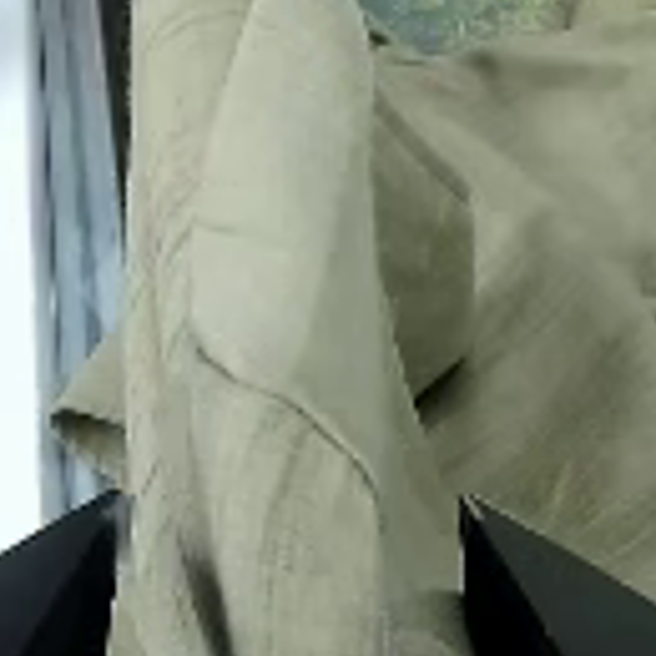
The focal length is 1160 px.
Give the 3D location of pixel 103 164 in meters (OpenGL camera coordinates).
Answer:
(-0.112, 0.082, -0.580)

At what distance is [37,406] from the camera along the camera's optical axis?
495mm

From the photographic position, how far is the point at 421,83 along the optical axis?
0.517 metres

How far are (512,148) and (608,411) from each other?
0.136m

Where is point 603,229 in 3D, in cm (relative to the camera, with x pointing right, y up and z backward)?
(9.8, 3.5, -42.2)

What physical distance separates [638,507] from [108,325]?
25.1cm

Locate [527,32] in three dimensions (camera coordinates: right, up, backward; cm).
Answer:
(8.6, 12.7, -51.1)

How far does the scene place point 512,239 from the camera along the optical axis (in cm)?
42.0

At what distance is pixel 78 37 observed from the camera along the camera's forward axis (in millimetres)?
660

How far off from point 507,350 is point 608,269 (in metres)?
0.046

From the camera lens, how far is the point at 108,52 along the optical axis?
64.0cm

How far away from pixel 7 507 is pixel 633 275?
0.856 ft

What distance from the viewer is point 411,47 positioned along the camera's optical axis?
1.755 feet

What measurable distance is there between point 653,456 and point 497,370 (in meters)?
0.061

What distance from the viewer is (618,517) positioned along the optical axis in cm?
35.9

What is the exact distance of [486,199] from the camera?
17.23 inches

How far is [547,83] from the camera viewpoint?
47.9 cm

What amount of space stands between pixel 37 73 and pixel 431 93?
259mm
